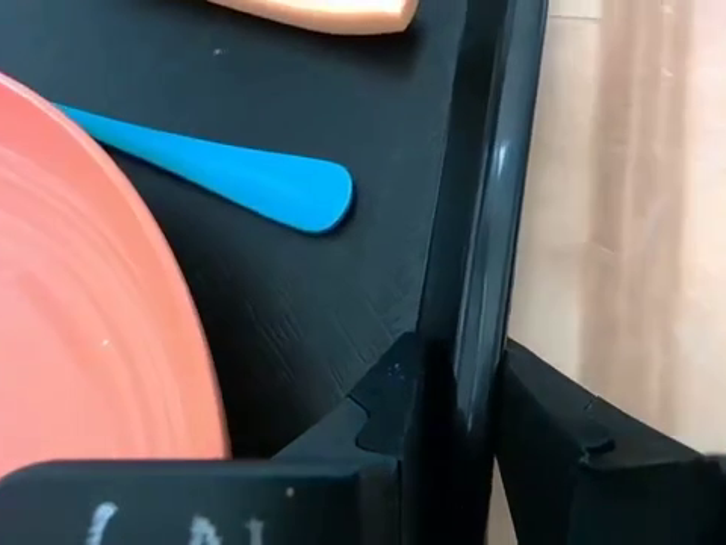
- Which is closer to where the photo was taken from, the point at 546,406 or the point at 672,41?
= point at 546,406
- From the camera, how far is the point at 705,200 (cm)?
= 11.4
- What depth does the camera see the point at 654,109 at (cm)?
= 12.3
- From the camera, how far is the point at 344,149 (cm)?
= 13.2
